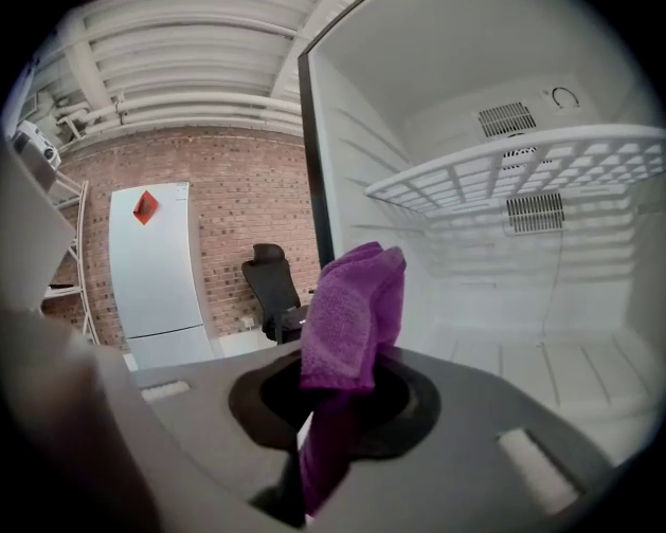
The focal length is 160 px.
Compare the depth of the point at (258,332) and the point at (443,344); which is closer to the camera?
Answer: point at (443,344)
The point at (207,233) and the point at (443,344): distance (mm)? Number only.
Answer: 1693
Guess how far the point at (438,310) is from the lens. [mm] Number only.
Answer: 244
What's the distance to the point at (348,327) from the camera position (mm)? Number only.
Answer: 79
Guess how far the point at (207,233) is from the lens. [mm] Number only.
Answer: 1208
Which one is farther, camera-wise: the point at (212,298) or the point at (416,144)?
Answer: point at (212,298)
